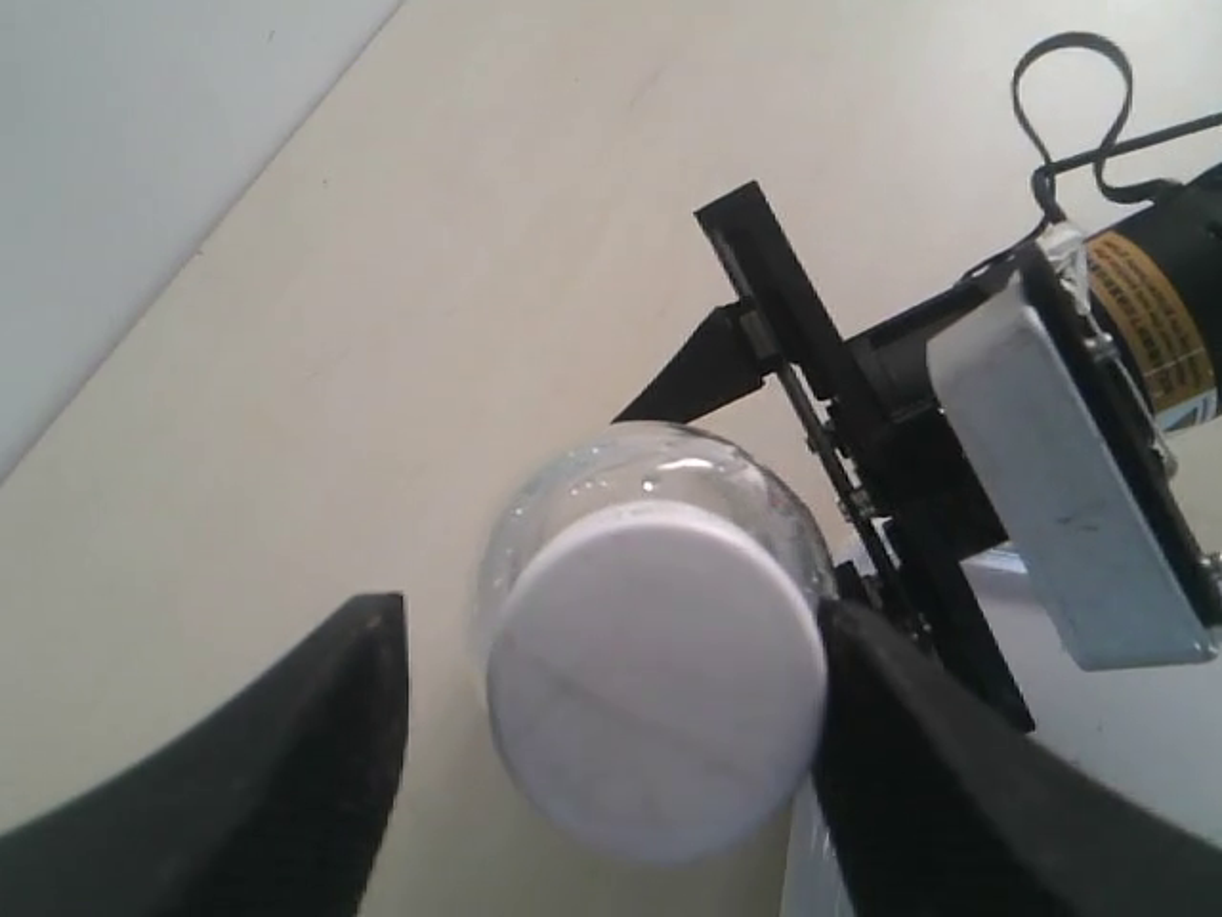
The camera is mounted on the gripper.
Q: Across the image, toward the label, which way does the white bottle cap at x=659, y=667 need to go? Left or right?
[1] right [2] left
A: 1
Q: relative to the camera, is the label farther or closer than the white bottle cap at x=659, y=667?
[1] farther [2] closer
A: 1
Q: From this view, does the white bottle cap at x=659, y=667 appear narrower than 10 millimeters?
[1] No [2] Yes
A: 1
